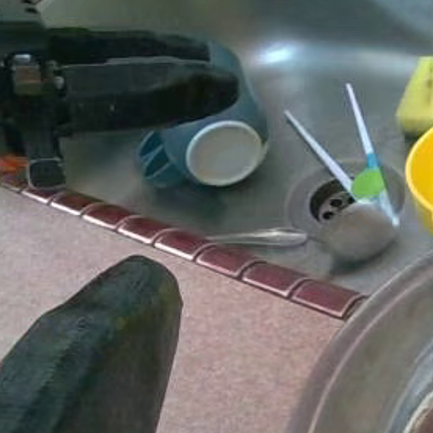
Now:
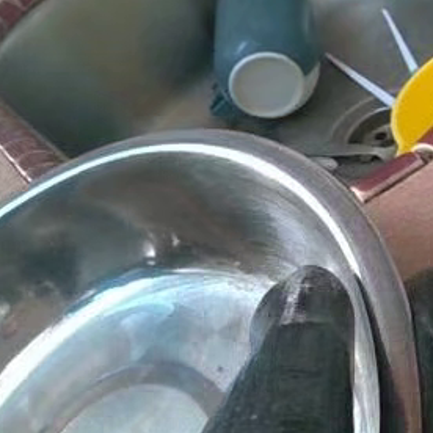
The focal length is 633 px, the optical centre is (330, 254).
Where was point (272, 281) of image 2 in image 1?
out of view
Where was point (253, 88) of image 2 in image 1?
[210, 156]
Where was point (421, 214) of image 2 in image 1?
out of view
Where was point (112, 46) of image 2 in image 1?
hidden
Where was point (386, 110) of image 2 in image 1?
[341, 178]
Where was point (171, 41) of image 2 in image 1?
hidden
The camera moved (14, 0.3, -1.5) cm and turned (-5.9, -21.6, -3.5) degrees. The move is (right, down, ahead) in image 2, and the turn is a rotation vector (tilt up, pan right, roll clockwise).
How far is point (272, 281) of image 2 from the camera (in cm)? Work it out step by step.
In image 1: out of view, so can't triangulate
Depth ~ 14.8 cm
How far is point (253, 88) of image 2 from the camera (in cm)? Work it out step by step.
In image 1: (210, 156)
Lens distortion: small
Corrected for the turn = (210, 156) rotated by (5.9, 21.6, 3.5) degrees = (460, 87)
Shift in x = 460 - 253 = 207 px
Pixels from centre = 460 - 330 = 130 px
Depth = (focal length * move right - pixels from centre * move ahead) / shift = (633 * 14 - 130 * (-1.5)) / 207 = (8862 - (-195)) / 207 = 9057 / 207 = 43.8 cm
